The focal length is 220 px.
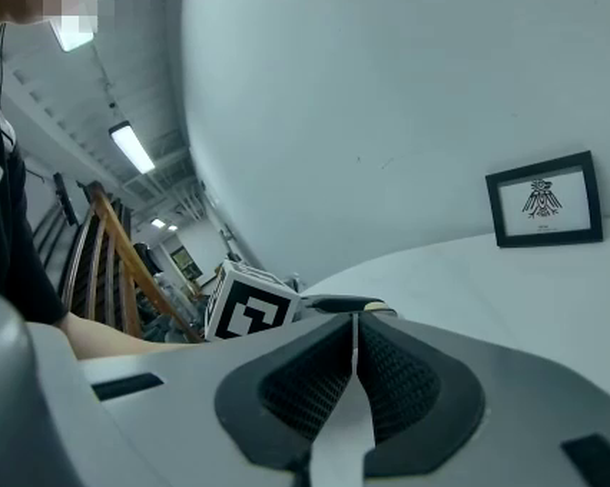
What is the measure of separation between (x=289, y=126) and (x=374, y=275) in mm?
482

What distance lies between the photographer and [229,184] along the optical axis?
1666 millimetres

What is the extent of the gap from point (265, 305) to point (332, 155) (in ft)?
1.46

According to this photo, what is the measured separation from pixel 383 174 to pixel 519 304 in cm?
34.6

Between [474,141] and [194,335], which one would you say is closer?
[474,141]

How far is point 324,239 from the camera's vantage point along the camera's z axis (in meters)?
0.88

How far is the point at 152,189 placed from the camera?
10.826 ft

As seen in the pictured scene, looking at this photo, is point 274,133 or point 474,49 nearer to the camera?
point 474,49

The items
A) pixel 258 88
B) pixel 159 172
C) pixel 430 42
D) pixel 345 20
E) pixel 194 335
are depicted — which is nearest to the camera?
pixel 430 42

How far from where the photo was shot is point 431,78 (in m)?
0.22

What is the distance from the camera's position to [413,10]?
0.17 m

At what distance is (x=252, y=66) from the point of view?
0.55 metres

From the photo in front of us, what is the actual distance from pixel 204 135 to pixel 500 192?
6.112ft

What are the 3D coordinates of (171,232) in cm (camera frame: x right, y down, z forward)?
(-285.8, -15.8, 445.2)

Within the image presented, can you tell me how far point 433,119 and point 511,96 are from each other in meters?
0.12

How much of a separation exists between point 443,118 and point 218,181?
6.851 ft

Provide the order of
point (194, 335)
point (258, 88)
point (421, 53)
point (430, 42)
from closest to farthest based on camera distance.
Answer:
1. point (430, 42)
2. point (421, 53)
3. point (258, 88)
4. point (194, 335)

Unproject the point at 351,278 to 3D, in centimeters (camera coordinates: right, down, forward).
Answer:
(10.4, 8.2, 48.7)

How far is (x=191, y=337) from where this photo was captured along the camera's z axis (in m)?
2.52

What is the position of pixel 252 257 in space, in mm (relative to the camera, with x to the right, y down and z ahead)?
(-730, 195, 3098)

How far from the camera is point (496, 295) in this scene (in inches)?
8.02

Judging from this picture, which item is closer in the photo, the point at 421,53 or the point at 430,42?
the point at 430,42

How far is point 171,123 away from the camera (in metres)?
2.35
